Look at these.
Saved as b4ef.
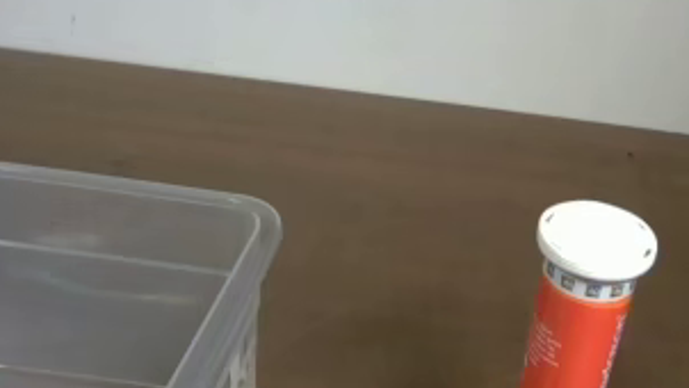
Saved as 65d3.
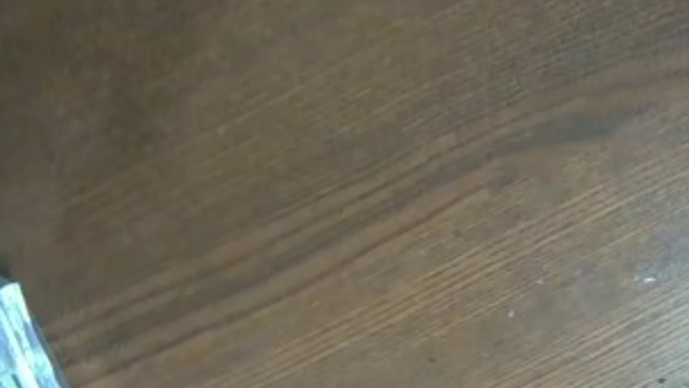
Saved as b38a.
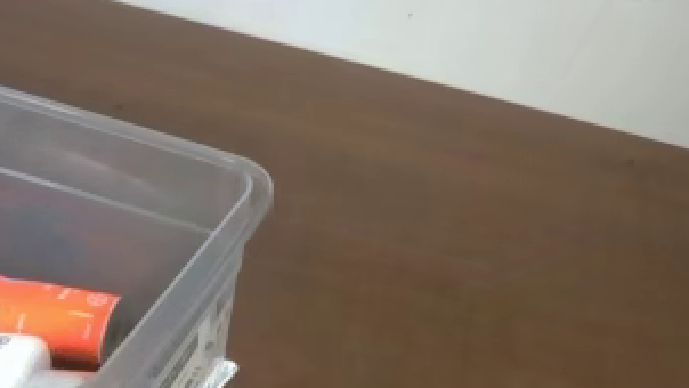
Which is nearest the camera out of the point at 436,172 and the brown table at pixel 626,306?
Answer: the brown table at pixel 626,306
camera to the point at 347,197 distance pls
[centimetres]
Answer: 45.4 cm
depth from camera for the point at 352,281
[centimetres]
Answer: 38.7 cm
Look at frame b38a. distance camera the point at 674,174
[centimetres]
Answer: 55.0 cm
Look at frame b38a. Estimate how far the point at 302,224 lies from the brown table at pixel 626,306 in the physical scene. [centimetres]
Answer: 18.8 cm
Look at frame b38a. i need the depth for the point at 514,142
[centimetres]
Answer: 55.3 cm
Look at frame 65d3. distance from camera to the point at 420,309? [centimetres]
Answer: 28.5 cm
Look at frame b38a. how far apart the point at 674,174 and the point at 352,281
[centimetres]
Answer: 30.8 cm
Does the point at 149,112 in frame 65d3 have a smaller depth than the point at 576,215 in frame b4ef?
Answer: no
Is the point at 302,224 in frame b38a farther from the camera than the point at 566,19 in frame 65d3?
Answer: yes
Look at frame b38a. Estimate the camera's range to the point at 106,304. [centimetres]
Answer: 30.5 cm
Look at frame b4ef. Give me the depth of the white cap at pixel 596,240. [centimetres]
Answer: 19.8 cm
